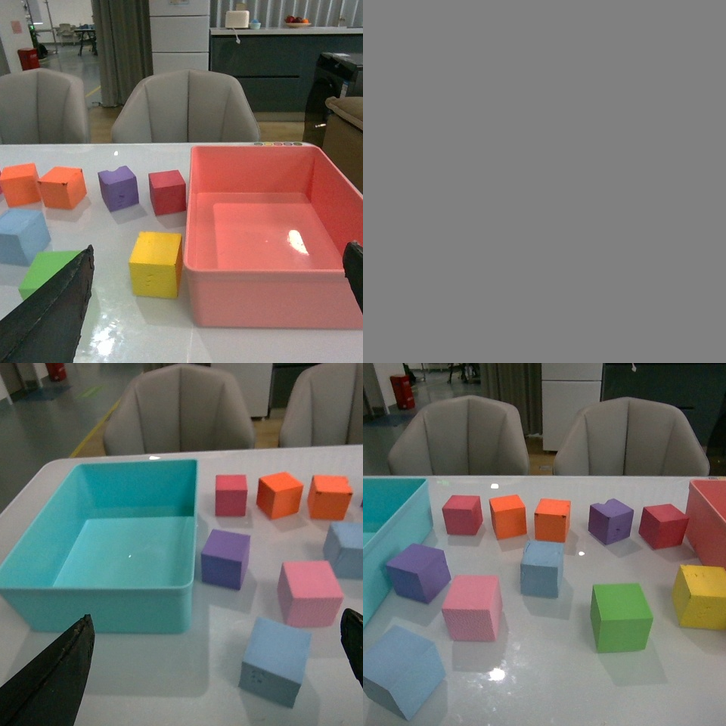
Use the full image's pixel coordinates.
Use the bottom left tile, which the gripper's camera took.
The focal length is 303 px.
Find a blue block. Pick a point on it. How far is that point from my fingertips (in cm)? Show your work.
Where the fingertips would meet: at (208, 612), depth ≈ 10.2 cm
Blue block: at (351, 550), depth ≈ 40.9 cm
Ahead = object depth - fingertip depth = 40.9 - 10.2 = 30.7 cm
Right of the fingertips ≈ 22.3 cm
Down from the fingertips ≈ -2.0 cm
Total distance = sqrt(ahead^2 + right^2 + down^2) = sqrt(30.7^2 + 22.3^2 + (-2.0)^2) = 38.0 cm
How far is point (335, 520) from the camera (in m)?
0.554
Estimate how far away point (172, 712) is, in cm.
32.6
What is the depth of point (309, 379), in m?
0.916
